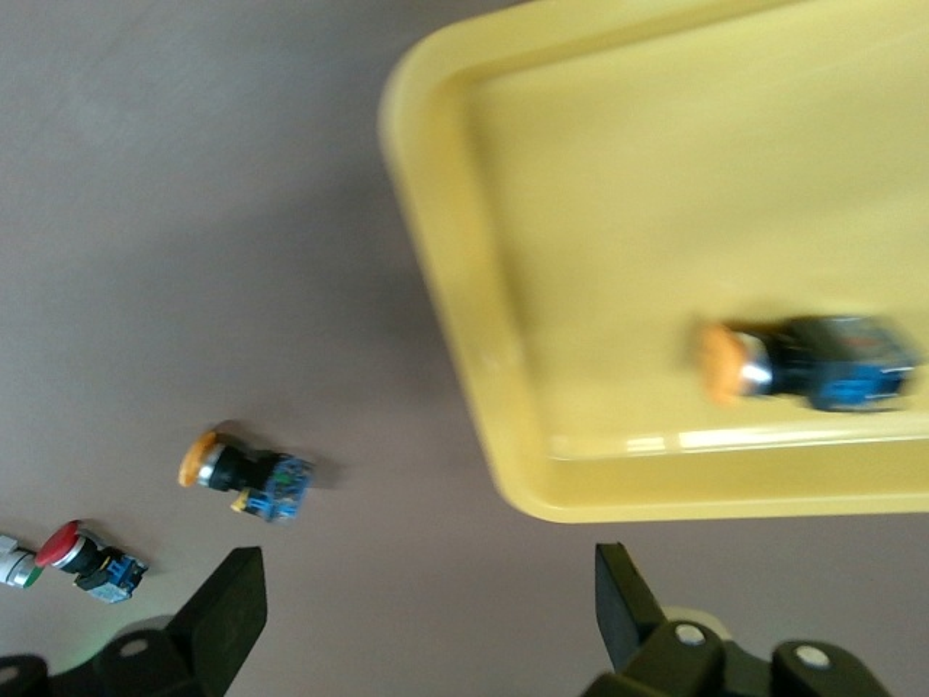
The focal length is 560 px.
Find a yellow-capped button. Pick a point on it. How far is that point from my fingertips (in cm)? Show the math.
Where the fingertips would meet: at (430, 555), depth ≈ 16.4 cm
Yellow-capped button: at (806, 365), depth ≈ 23.9 cm
Ahead = object depth - fingertip depth = 23.9 - 16.4 = 7.5 cm
Right of the fingertips ≈ 15.6 cm
Down from the fingertips ≈ -5.4 cm
Straight-line distance = √(ahead² + right² + down²) = √(7.5² + 15.6² + (-5.4)²) = 18.1 cm
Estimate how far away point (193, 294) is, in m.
0.31
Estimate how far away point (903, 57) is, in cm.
19.6
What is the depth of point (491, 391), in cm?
28.9
